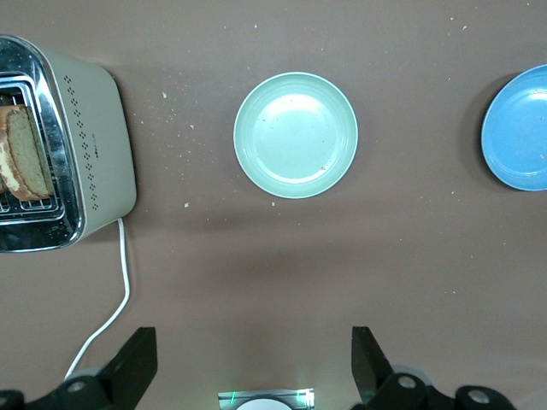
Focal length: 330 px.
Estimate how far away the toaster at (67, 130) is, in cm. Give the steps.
True size ≈ 24.0 cm
Edges: (67, 55), (67, 245)
Size in pixels = 245 − 55 = 190 px
Depth = focal length × true size ÷ size in pixels = 330 × 24.0 ÷ 190 = 41.7 cm
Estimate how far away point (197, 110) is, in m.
0.542
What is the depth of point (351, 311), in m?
0.627
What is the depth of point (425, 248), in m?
0.597
